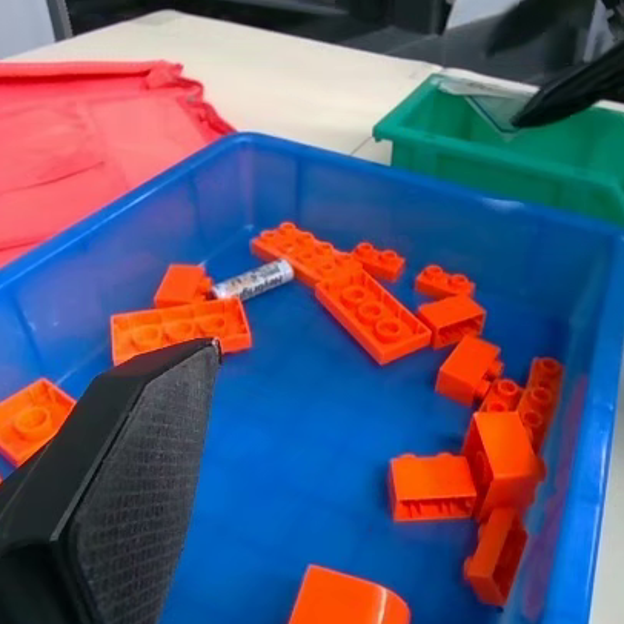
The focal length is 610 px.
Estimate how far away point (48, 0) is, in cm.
83.5
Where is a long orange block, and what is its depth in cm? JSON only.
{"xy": [431, 487], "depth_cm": 22.4}
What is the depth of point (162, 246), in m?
0.309
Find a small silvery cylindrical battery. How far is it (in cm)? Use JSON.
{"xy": [271, 275], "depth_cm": 31.9}
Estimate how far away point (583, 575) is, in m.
0.155
